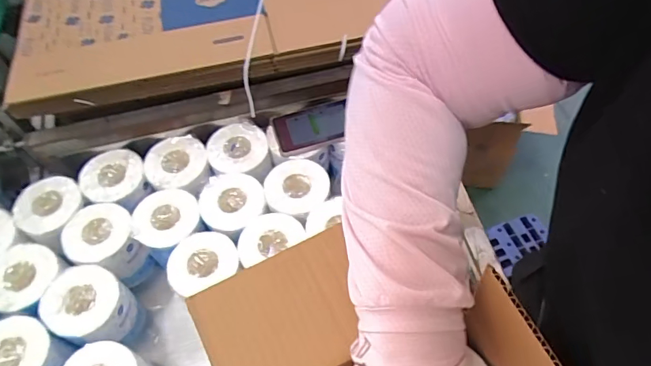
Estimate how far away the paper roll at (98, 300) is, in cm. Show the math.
Edge pixels: (37, 311), (145, 312)
True span: about 15.1 cm
Span in the image = sqrt((145 - 37)^2 + (312 - 311)^2) = 108 px
Focal length: about 450 px
Depth = focal length * true span / span in the image = 450 * 15.1 / 108 = 62.9 cm
